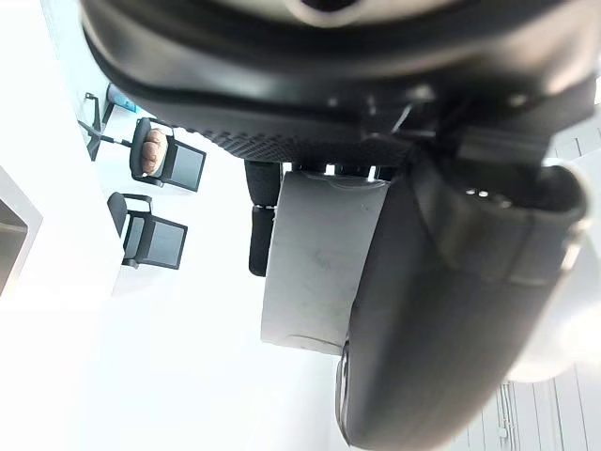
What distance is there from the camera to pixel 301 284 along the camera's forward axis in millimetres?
84

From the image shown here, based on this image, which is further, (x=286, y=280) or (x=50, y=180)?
(x=50, y=180)

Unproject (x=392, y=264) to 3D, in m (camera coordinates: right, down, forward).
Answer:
(0.016, 0.005, 0.056)

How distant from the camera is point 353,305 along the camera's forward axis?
0.245 ft

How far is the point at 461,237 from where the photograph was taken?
1.71 inches

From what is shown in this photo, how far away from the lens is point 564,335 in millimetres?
92

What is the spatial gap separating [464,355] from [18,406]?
0.67 meters

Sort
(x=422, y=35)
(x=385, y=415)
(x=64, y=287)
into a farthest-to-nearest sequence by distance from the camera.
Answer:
(x=64, y=287) → (x=385, y=415) → (x=422, y=35)

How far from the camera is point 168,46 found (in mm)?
43

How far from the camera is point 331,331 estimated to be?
8.6cm

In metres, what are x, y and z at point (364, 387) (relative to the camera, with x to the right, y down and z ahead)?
(0.012, 0.035, 0.067)

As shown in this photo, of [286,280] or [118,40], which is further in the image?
[286,280]

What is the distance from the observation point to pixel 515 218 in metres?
0.04

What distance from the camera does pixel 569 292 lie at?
3.57 inches

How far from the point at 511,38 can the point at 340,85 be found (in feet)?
0.08

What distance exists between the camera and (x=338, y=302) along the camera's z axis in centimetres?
8.3

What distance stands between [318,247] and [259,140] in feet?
0.11

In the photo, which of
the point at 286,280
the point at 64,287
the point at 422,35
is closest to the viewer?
the point at 422,35

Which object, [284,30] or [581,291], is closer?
[284,30]

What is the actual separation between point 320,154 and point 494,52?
4.3 centimetres

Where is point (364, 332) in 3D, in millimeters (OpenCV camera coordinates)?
(12, 22, 66)

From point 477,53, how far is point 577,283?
0.313 feet
